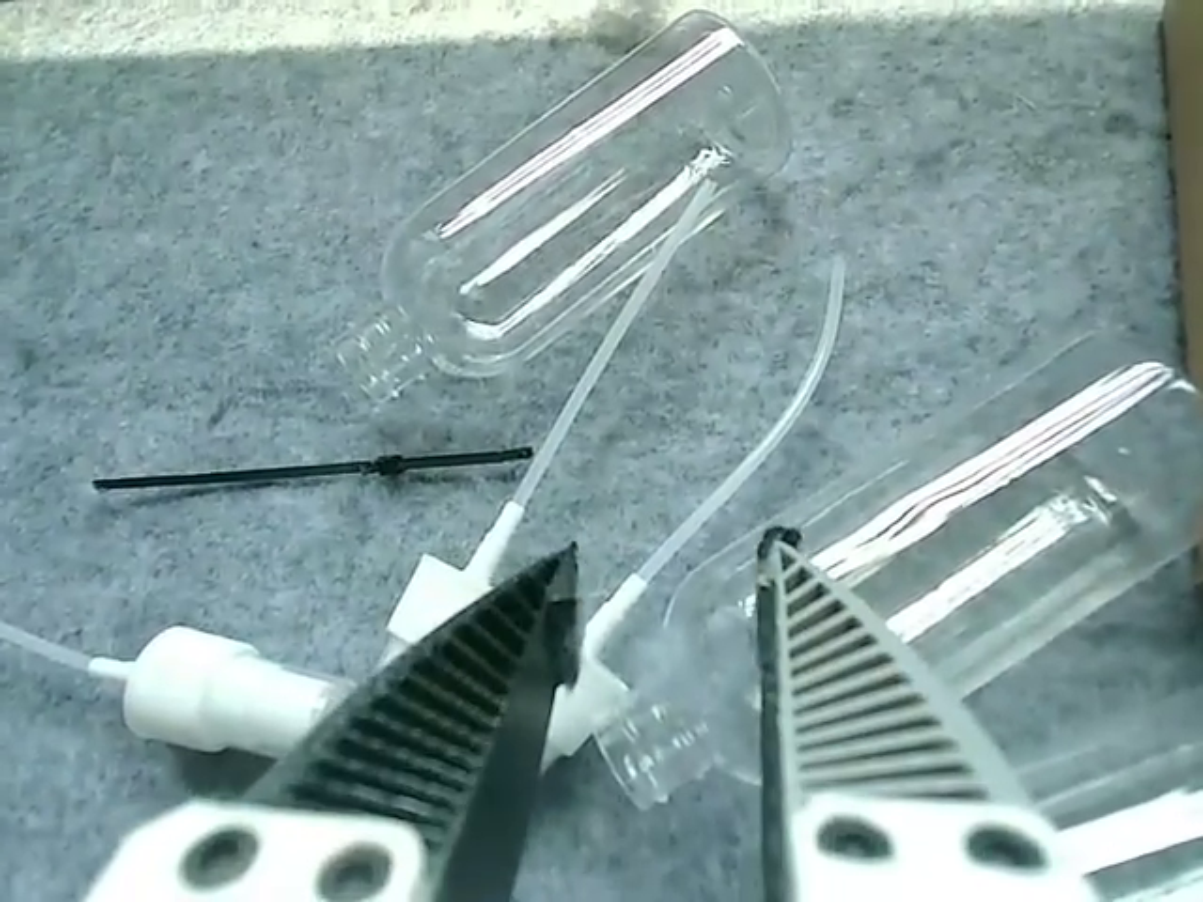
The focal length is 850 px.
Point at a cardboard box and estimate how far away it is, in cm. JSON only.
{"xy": [1185, 85], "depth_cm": 18.5}
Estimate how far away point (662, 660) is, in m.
0.168
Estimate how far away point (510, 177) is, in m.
0.228
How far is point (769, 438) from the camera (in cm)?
18.3
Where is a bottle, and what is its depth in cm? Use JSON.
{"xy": [519, 248], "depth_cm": 21.8}
